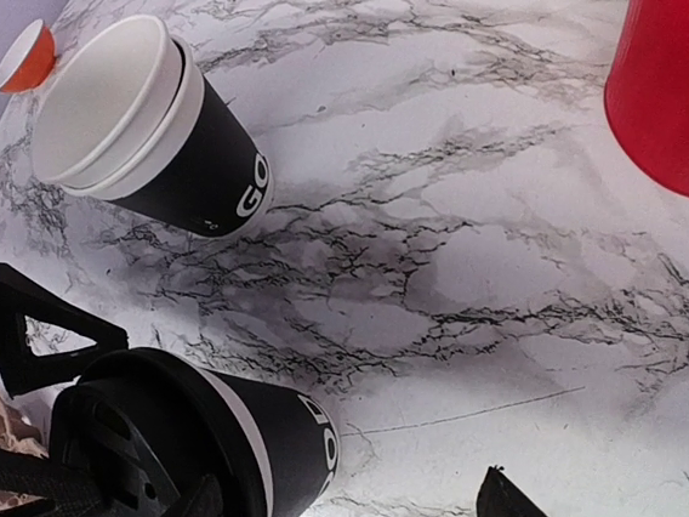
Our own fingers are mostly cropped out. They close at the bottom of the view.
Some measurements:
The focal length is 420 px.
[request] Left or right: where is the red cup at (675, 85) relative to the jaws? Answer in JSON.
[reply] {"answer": "right"}
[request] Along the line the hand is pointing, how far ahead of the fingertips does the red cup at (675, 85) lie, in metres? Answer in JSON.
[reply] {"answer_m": 0.085}
